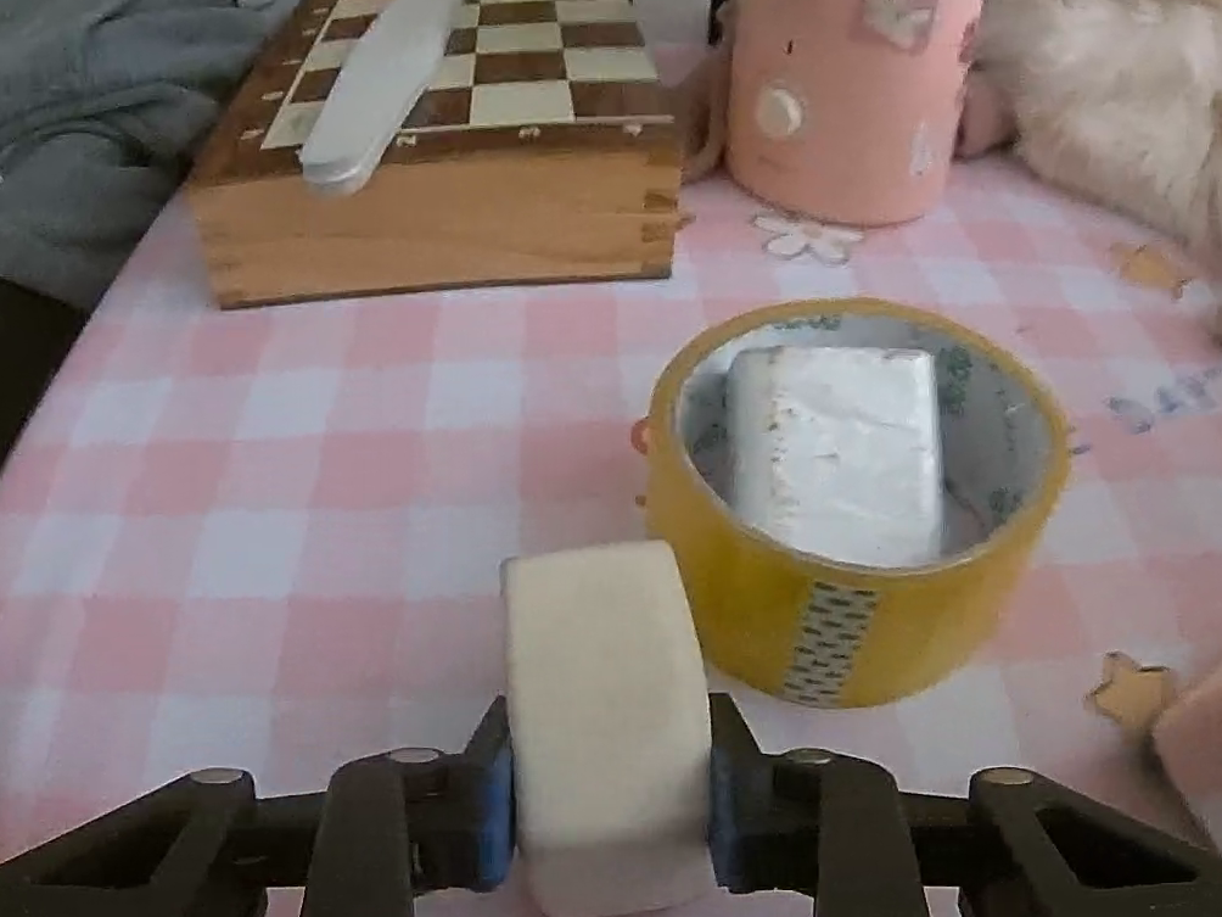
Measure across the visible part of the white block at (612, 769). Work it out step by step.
Actual span ≈ 5.8 cm
Endpoints: (596, 547), (624, 916)
Span in the image = sqrt((624 - 596)^2 + (916 - 547)^2) = 370 px
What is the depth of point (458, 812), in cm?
9.7
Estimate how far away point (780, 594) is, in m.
0.160
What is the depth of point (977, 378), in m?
0.192
